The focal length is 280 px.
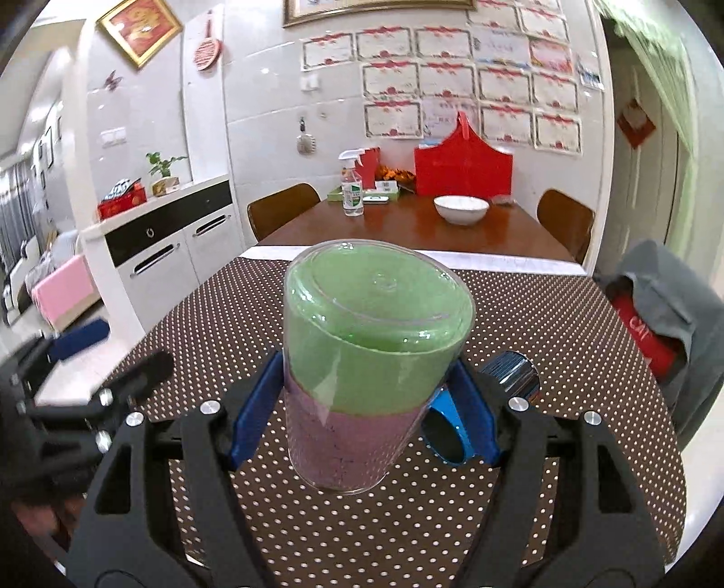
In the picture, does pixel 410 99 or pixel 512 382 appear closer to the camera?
pixel 512 382

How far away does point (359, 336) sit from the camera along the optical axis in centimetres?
8.1

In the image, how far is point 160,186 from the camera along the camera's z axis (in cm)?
103.9

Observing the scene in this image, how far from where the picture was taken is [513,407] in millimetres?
72

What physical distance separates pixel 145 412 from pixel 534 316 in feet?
1.89

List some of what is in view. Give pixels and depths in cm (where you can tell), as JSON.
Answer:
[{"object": "dotted cloth", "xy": [543, 317], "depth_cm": 37.4}, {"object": "blue ring", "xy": [446, 426]}, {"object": "cup", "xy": [366, 361], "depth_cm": 8.1}]

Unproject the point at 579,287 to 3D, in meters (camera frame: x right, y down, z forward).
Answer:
(0.423, 0.015, 0.428)

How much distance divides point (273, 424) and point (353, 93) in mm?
1372

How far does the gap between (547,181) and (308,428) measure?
4.831 feet

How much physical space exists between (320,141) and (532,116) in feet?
3.50

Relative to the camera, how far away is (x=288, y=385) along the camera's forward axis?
0.11 meters

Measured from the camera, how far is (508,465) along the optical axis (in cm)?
5.1

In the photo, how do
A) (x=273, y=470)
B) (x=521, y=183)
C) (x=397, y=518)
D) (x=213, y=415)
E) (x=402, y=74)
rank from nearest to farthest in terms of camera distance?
(x=213, y=415) < (x=397, y=518) < (x=273, y=470) < (x=402, y=74) < (x=521, y=183)

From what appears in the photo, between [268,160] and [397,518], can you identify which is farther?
[268,160]

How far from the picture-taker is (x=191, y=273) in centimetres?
125.4

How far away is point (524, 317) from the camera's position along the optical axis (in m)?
0.38

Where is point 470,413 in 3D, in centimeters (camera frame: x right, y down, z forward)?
(3.7, 4.6, 8.3)

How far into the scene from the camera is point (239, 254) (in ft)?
5.35
